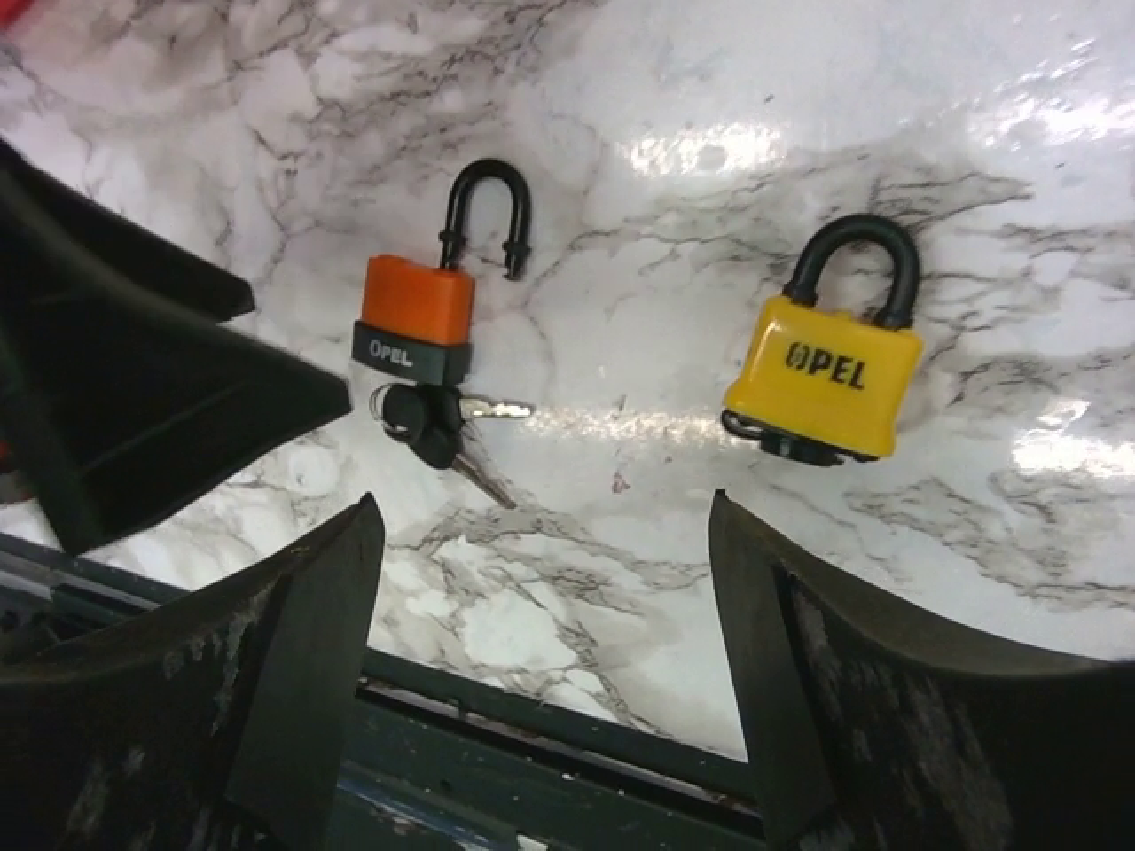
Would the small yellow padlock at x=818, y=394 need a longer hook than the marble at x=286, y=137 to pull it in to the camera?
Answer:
No
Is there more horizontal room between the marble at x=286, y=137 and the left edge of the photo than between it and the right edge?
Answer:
No
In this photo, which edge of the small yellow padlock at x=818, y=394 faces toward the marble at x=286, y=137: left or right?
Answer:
Left
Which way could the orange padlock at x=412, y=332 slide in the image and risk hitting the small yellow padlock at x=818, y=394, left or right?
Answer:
Right
